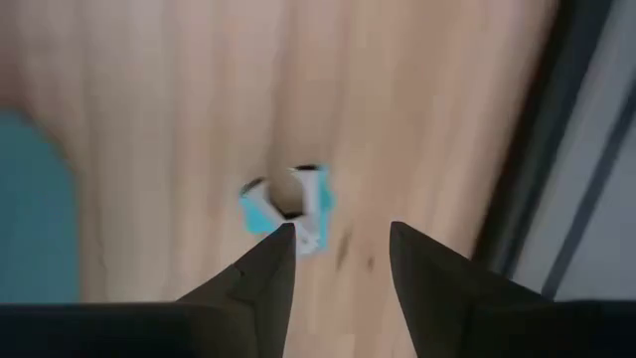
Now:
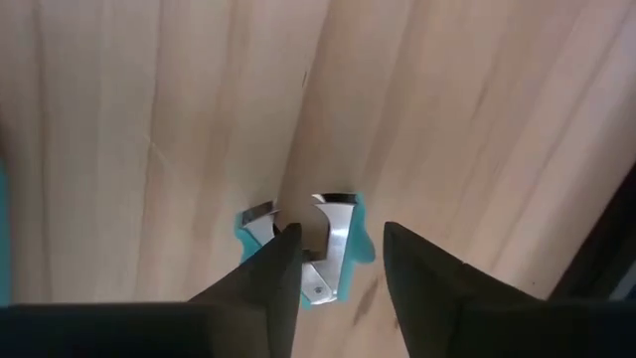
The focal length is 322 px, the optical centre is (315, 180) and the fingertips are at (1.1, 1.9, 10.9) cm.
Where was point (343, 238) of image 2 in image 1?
[315, 196]
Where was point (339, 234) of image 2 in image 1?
[312, 193]
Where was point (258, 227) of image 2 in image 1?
[254, 193]
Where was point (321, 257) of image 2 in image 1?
[302, 213]
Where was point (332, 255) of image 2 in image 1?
[310, 210]
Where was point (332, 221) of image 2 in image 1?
[305, 184]
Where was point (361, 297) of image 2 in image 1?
[338, 247]
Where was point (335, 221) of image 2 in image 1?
[307, 184]
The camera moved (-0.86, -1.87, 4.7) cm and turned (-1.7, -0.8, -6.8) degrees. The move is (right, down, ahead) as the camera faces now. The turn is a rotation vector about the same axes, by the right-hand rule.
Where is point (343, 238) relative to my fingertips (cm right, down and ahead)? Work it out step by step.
Match in image 1: (315, 196)
Lens distortion: small
With the camera's turn undone = (315, 196) rotated by (1.7, 0.8, 6.8) degrees = (318, 187)
Shift in y = 187 - 238 = -51 px
Pixels from centre = 187 - 180 = 7 px
Depth = (focal length · move down - pixels from centre · move ahead) / shift = (322 · (-1.87) - 7 · 4.7) / (-51) = (-602.14 - 32.9) / (-51) = -635.04 / (-51) = 12.5 cm
Right of the camera = (x - centre x) · depth / focal length = (343 - 315) · 12.5 / 322 = 1.1 cm
Down from the camera = (y - centre y) · depth / focal length = (238 - 180) · 12.5 / 322 = 2.3 cm
Offset = (right, down, depth) - fingertips = (1.1, 2.3, 12.5) - (1.1, 1.9, 10.9) = (0.0, 0.4, 1.6) cm
Would closing now pinch that exact spot? maybe
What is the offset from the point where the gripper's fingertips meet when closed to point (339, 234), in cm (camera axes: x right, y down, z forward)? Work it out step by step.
Match in image 1: (312, 193)
Lens distortion: small
With the camera's turn undone = (312, 193) rotated by (1.7, 0.8, 6.8) degrees = (316, 183)
Shift in y = 183 - 234 = -51 px
Pixels from centre = 183 - 180 = 3 px
Depth = (focal length · move down - pixels from centre · move ahead) / shift = (322 · (-1.87) - 3 · 4.7) / (-51) = (-602.14 - 14.1) / (-51) = -616.24 / (-51) = 12.1 cm
Right of the camera = (x - centre x) · depth / focal length = (339 - 315) · 12.1 / 322 = 0.9 cm
Down from the camera = (y - centre y) · depth / focal length = (234 - 180) · 12.1 / 322 = 2.0 cm
Offset = (right, down, depth) - fingertips = (0.9, 2.0, 12.1) - (1.1, 1.9, 10.9) = (-0.2, 0.1, 1.2) cm
Would closing now pinch that exact spot? maybe
